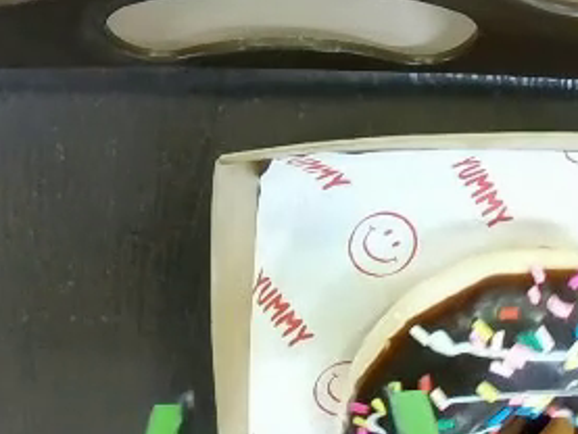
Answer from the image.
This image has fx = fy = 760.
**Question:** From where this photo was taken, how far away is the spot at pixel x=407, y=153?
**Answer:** 18.0 centimetres

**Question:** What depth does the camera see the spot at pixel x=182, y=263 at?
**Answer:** 20.3 centimetres

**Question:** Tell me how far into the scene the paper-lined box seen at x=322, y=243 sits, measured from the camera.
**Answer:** 18.8 centimetres

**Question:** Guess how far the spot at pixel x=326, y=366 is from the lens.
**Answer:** 20.0 centimetres

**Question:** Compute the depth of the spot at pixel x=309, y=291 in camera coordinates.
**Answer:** 19.2 centimetres

